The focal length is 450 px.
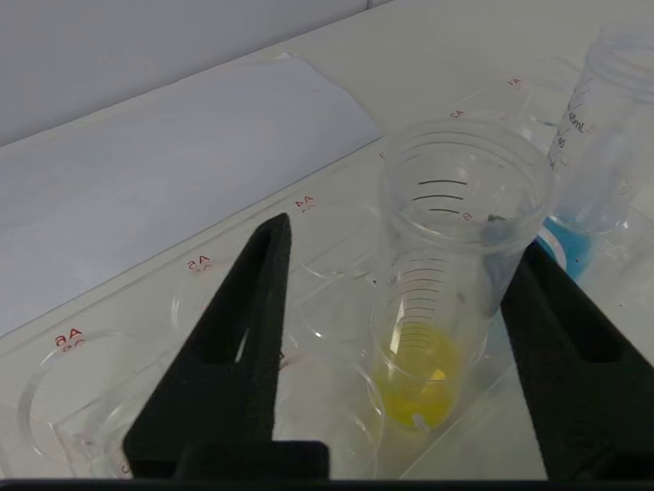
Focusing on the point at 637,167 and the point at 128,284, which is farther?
the point at 128,284

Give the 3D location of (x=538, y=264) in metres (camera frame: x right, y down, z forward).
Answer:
(0.048, 0.004, 0.097)

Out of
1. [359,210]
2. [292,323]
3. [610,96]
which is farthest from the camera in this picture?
[359,210]

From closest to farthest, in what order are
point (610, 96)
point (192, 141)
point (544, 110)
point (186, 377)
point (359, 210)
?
point (186, 377), point (610, 96), point (359, 210), point (192, 141), point (544, 110)

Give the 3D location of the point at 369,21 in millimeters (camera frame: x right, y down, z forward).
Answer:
(33, -174, 341)

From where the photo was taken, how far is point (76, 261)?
20.7 centimetres

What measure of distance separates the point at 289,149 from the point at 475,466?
181 mm

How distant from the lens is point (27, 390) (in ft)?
0.572

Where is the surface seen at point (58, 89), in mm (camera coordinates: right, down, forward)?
(-149, -87, 253)

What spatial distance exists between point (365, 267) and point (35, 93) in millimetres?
203

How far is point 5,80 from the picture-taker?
23.4cm

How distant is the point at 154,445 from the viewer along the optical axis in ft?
0.211

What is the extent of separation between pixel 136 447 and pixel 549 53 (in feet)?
1.219

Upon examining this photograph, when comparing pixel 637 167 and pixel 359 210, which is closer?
pixel 637 167

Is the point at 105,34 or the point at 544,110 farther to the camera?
the point at 544,110

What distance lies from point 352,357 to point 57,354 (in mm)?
118

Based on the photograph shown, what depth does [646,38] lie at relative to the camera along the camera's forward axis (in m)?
0.107

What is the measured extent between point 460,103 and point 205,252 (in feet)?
0.617

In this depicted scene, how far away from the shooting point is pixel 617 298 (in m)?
0.205

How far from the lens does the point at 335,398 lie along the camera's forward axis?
0.173 meters

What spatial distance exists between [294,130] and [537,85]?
17.7 centimetres

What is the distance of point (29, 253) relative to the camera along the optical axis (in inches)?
8.19

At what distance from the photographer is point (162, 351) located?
184mm
